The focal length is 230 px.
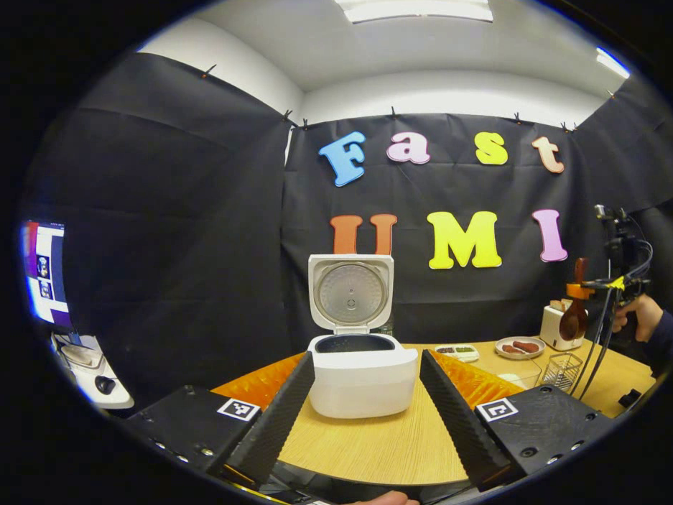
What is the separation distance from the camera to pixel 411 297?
3.045ft

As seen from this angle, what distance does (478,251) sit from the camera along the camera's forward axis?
85.9cm

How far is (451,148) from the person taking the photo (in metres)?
0.94

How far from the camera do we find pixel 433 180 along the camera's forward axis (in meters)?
0.96

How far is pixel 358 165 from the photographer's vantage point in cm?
109.0

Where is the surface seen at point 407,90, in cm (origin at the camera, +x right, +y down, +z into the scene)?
(45.6, -137.9, 124.7)

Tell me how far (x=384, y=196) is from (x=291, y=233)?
0.49 metres

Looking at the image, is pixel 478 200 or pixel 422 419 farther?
pixel 478 200

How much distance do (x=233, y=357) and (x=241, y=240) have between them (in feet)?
1.86

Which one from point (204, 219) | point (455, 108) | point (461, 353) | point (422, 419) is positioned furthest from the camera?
point (455, 108)

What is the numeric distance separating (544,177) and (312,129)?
1.33 meters

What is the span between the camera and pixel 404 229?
0.98m

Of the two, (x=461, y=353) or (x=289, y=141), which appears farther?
(x=289, y=141)

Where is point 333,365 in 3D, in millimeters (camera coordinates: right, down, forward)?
(-12, 214, 341)

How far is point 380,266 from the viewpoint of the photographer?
0.59 meters

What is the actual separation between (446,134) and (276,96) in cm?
138.2

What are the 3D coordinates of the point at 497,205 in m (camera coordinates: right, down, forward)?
(0.734, -0.253, 0.851)

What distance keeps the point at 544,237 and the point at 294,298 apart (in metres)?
1.23

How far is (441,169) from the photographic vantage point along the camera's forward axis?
946 mm

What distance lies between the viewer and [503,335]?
2.433ft

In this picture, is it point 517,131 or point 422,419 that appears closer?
point 422,419

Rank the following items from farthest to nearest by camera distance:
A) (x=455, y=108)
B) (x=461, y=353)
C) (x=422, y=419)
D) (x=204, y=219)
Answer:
(x=455, y=108) > (x=204, y=219) > (x=461, y=353) > (x=422, y=419)

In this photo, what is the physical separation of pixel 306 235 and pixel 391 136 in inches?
29.28
